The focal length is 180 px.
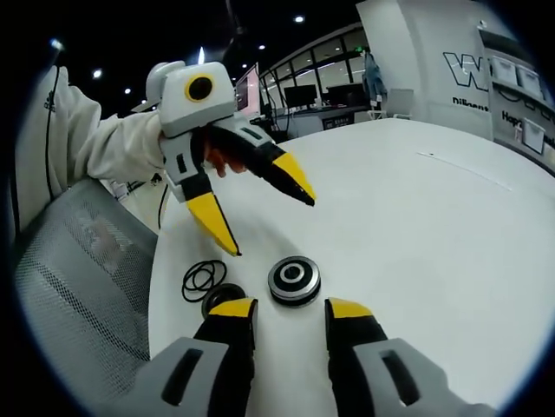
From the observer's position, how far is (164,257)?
223mm

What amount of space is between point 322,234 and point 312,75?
4814 mm

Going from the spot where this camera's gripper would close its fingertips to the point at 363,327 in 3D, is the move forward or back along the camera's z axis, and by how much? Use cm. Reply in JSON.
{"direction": "back", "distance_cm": 6.2}

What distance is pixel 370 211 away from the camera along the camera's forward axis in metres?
0.210

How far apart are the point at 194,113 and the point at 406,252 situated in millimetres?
234

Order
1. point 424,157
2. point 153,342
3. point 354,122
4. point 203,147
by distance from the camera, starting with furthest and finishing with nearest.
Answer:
point 354,122
point 424,157
point 203,147
point 153,342

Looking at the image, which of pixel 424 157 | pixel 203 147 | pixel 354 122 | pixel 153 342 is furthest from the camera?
pixel 354 122

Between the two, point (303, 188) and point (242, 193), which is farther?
point (242, 193)

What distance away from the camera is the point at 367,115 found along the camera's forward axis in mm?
2030

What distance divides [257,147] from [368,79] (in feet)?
8.270

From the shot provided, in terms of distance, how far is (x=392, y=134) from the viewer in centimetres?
52.1

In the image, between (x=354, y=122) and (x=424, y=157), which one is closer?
(x=424, y=157)

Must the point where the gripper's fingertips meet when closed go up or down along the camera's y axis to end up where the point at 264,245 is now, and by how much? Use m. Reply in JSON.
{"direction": "up", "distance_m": 0.026}

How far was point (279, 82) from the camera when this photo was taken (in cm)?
451.6

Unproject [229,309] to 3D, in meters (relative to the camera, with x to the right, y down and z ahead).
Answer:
(-0.033, 0.055, 0.091)

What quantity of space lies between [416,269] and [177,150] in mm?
236

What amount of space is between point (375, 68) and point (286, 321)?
8.744 feet

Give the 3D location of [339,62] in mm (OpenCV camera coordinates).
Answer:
(1114, -3165, 2759)

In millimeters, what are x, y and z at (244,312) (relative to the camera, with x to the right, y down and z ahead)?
(-23, 55, 90)

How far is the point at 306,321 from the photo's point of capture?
0.119 meters

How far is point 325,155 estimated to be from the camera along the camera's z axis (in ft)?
1.411

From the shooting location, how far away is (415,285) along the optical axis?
0.115 meters

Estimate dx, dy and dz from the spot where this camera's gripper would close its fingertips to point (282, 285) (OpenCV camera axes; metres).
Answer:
(-0.007, -0.007, 0.007)

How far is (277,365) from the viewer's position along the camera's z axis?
93 millimetres

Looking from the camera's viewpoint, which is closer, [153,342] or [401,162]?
[153,342]

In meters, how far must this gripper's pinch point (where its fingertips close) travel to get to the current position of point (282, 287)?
0.011

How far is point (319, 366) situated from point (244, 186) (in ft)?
1.113
